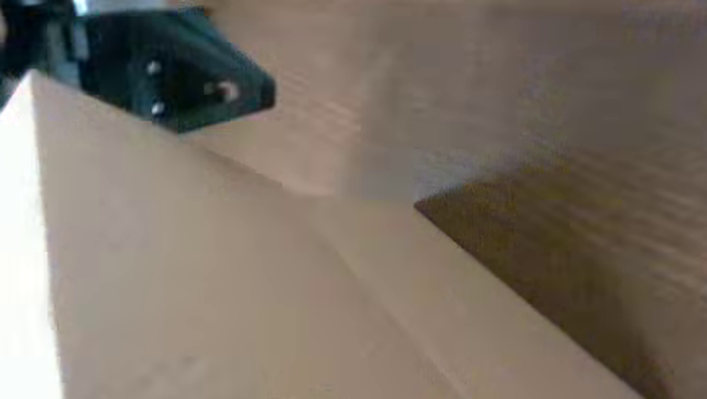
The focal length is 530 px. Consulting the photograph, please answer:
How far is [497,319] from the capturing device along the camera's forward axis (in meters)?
0.24

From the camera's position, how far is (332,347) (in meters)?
0.15

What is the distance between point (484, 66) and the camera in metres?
0.32

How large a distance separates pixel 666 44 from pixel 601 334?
127mm

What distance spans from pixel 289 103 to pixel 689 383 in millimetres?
380

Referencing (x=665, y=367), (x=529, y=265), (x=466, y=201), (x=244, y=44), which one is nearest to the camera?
(x=665, y=367)

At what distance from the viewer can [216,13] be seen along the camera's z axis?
67.9 cm

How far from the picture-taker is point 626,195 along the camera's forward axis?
0.800 ft

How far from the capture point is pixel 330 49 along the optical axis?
44.8 cm

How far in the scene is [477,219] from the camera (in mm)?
310

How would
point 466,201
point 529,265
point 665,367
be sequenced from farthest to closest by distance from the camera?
point 466,201
point 529,265
point 665,367

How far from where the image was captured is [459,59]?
0.33 meters

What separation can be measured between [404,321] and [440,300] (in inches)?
1.60

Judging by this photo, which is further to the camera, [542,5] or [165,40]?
[542,5]

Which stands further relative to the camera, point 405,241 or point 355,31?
point 355,31

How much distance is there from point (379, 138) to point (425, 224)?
3.61 inches

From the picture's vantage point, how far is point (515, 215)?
290mm

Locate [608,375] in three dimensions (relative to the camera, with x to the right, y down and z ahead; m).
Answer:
(0.111, 0.077, 0.237)

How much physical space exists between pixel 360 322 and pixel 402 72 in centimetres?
24.1

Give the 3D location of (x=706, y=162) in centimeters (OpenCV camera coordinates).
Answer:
(13.7, -1.4, 22.1)

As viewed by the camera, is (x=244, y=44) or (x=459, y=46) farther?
(x=244, y=44)

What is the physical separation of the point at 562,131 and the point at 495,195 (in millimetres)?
49

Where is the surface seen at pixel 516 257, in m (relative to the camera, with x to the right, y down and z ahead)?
(0.085, 0.031, 0.286)
